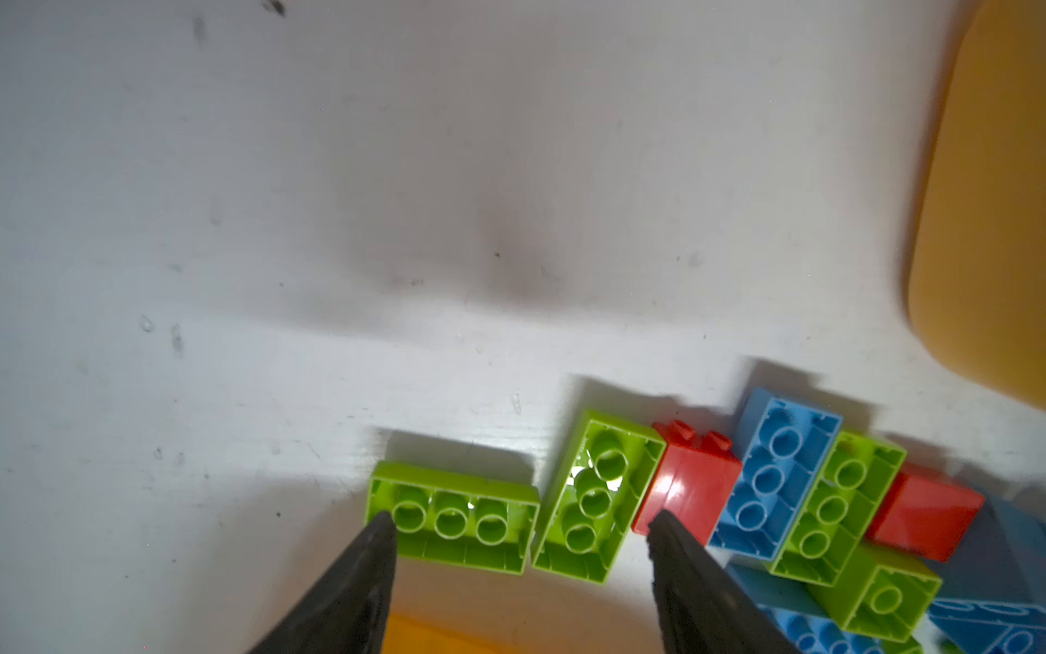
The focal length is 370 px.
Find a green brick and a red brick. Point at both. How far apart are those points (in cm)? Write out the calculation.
Green brick: pixel (452, 518), depth ≈ 14.7 cm
Red brick: pixel (691, 492), depth ≈ 14.2 cm
Difference across the image ≈ 9.4 cm
Depth difference = 14.7 - 14.2 = 0.5 cm
Total distance = √(difference across the image² + depth difference²) = √(9.4² + 0.5²) = 9.4 cm
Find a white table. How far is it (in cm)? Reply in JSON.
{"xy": [396, 226], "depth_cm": 12.7}
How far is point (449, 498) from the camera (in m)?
0.142
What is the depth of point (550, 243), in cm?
13.2
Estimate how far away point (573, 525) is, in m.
0.144
